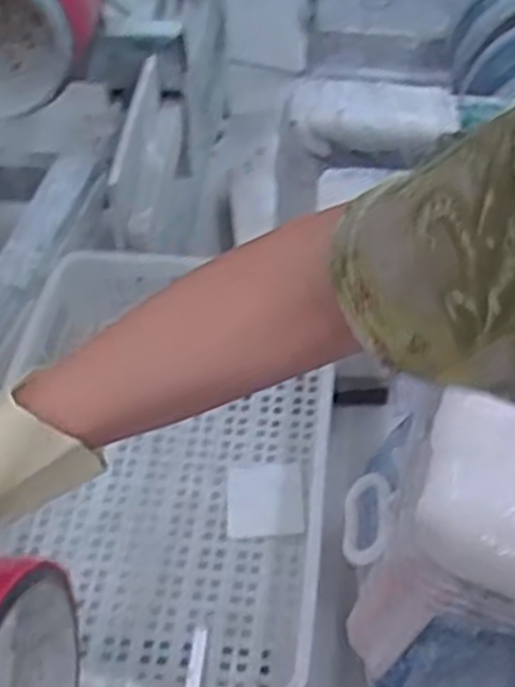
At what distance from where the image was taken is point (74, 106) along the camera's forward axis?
1.484 meters

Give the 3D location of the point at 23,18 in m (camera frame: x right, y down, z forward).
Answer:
(-0.313, -0.437, 1.122)

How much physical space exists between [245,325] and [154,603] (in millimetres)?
758

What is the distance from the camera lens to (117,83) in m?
1.439

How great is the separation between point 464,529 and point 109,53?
101.0cm

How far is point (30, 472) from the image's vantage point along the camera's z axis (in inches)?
15.66

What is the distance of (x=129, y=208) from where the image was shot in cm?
147.3

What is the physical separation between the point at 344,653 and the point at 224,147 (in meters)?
1.178

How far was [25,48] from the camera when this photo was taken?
3.824ft

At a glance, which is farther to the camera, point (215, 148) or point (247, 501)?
point (215, 148)

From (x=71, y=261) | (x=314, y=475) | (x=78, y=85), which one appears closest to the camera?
(x=314, y=475)

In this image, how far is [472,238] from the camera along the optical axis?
0.936ft

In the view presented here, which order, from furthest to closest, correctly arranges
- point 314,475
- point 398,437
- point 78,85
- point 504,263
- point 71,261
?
point 78,85
point 71,261
point 314,475
point 398,437
point 504,263

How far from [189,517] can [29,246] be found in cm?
44.1

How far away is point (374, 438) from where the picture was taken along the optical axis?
1.116 m

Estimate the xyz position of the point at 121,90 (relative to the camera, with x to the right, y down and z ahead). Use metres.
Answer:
(-0.235, -0.440, 1.443)

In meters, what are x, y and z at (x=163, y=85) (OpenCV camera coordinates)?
(-0.156, -0.432, 1.379)

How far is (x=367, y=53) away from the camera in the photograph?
1.241 metres

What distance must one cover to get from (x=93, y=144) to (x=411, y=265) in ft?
3.664

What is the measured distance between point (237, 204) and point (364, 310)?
131.2cm

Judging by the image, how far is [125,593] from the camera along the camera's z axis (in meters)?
1.071

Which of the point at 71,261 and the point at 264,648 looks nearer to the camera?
the point at 264,648

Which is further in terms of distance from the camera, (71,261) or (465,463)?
(71,261)
